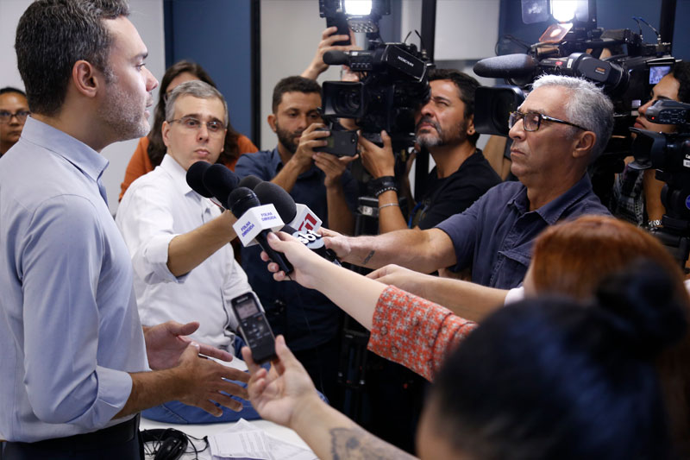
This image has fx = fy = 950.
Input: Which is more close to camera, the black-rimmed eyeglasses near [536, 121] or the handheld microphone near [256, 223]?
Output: The handheld microphone
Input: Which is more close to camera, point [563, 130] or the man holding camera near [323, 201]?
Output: Point [563, 130]
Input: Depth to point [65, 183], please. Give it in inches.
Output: Roughly 64.9 inches
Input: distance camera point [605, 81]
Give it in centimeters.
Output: Roughly 228.8 centimeters
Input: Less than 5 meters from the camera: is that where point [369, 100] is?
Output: Yep
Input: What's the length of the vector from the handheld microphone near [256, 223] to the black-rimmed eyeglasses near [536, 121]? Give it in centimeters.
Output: Roughly 79.8 centimeters
